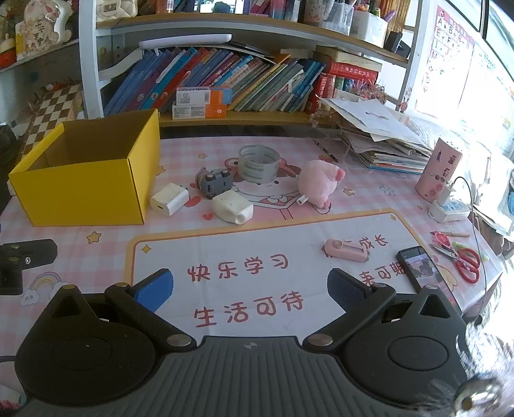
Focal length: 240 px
1. Determine whether the white squashed bottle @ column 233, row 207 is wider than 4.8 cm. Write 1 for yes and 0 for no.
1
2. hey which is further back, the phone @ column 424, row 269 or the plugged charger @ column 444, row 194
The plugged charger
3. For the pink cylinder @ column 438, row 170 and the white squashed bottle @ column 233, row 207, which is farther from the camera?
The pink cylinder
4. Is the pink plush pig @ column 316, row 184's width bigger than 17 cm? Write 1 for yes and 0 for no.
0
5. Give me the width of the white charger @ column 169, row 199, please. Give it in centimeters. No need to be exact.
6 cm
